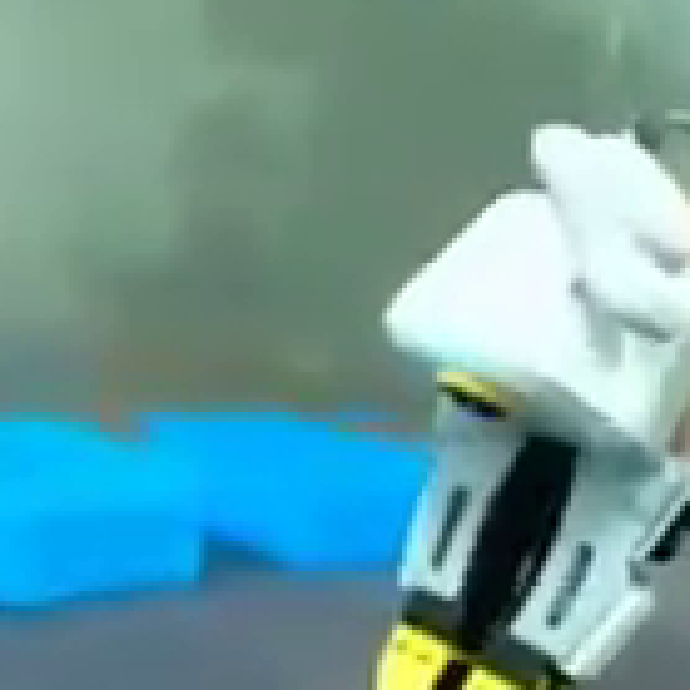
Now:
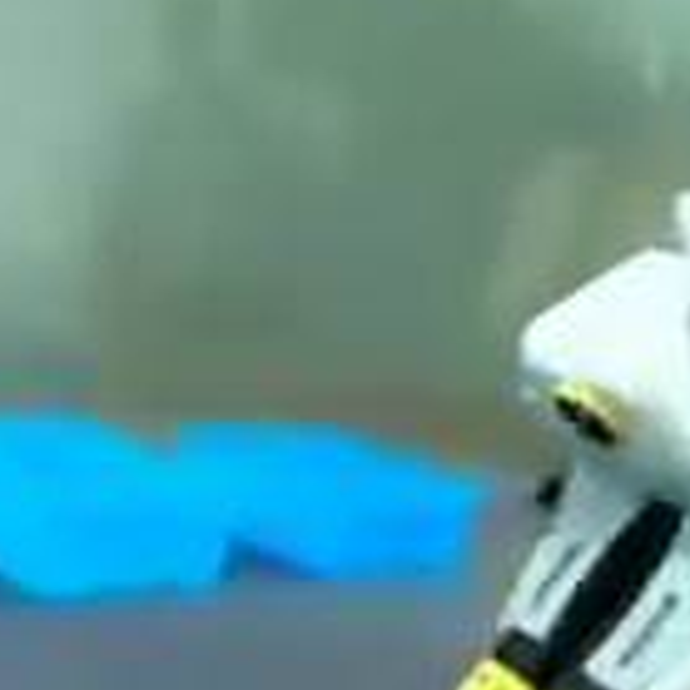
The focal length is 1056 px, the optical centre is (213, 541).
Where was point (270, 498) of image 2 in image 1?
[241, 490]
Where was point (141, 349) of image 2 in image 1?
[110, 343]
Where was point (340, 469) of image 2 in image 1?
[315, 455]
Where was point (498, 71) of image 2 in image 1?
[459, 44]
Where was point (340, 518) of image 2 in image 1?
[315, 508]
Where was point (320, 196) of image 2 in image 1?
[284, 179]
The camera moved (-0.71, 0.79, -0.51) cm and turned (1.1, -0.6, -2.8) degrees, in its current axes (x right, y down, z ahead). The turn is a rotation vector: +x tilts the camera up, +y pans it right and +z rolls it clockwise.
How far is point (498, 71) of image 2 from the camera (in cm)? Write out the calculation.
Match in image 1: (459, 44)
Lens distortion: too large to triangulate
Depth ≈ 91.5 cm
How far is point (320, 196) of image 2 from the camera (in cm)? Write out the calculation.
Match in image 1: (284, 179)
Lens distortion: too large to triangulate
Depth ≈ 84.6 cm
